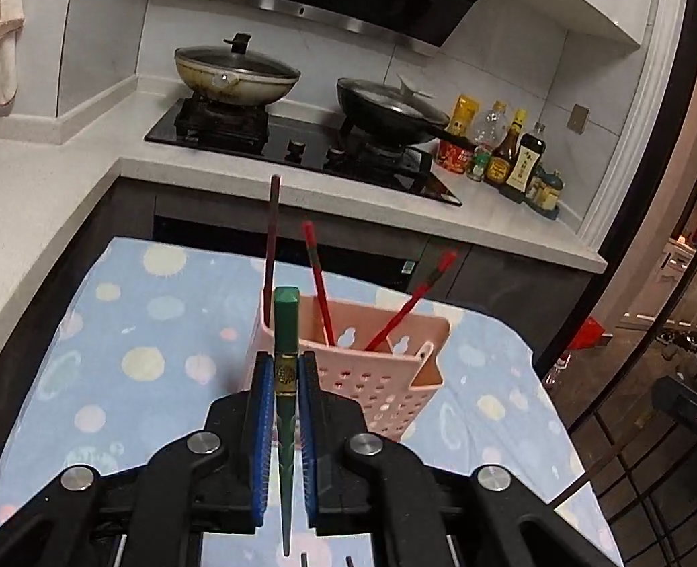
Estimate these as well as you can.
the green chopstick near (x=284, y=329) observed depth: 11.1 centimeters
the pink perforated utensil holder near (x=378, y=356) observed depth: 32.4 centimeters
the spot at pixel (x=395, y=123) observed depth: 95.4 centimeters
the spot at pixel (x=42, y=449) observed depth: 26.9 centimeters
